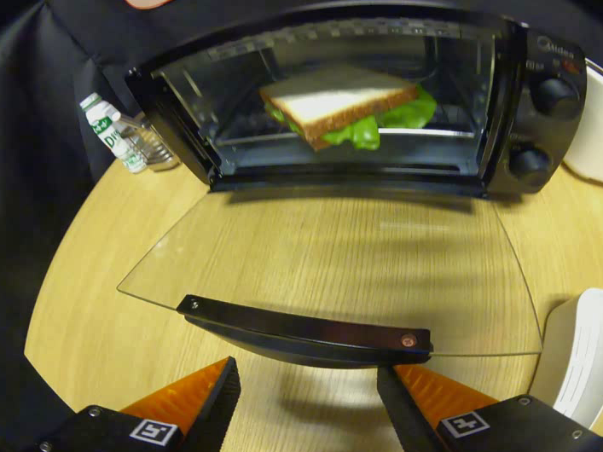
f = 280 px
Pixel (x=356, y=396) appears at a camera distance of 0.15 metres.
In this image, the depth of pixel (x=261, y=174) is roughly 0.26 metres.
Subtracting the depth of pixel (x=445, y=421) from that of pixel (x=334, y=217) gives 0.17 metres.
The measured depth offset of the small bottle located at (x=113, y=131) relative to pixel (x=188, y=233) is 0.06 metres.
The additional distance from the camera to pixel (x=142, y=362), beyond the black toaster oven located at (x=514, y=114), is 0.07 metres.
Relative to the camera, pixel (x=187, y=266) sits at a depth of 0.25 metres.
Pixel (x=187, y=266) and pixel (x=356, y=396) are 0.20 metres apart.
